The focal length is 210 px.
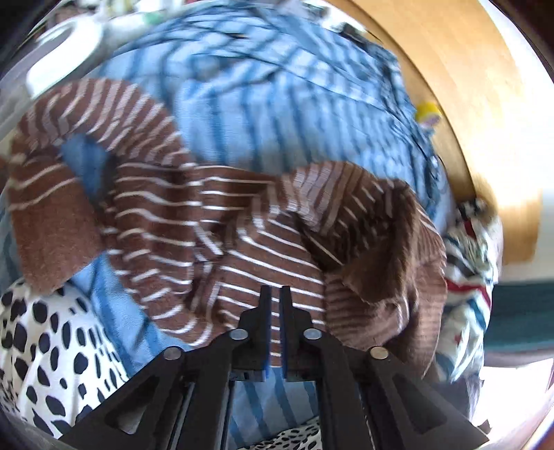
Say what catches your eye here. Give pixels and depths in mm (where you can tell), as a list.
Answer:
- yellow tape roll (428, 111): 391 mm
- brown striped sweater (215, 221): 179 mm
- wooden headboard (460, 90)
- blue striped sheet (277, 114): 253 mm

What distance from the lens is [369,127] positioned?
1.188 feet

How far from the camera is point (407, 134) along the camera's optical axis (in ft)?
1.400

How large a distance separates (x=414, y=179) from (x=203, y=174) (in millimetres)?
513

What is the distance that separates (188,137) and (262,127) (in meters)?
0.095

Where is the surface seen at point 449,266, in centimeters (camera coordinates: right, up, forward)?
(55.1, -9.3, 50.0)

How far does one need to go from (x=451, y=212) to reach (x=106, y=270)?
3.129 feet

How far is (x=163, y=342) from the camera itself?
0.575 feet

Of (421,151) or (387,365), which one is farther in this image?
(421,151)

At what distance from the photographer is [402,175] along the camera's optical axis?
41.6cm

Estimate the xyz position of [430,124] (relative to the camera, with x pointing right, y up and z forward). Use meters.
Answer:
(0.468, 0.338, 0.442)

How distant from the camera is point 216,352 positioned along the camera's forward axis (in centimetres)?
6.4

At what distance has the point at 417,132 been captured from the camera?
453mm

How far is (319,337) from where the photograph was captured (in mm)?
73

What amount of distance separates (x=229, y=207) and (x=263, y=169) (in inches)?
3.04

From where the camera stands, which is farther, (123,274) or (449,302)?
(449,302)

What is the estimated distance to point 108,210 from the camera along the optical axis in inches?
5.48
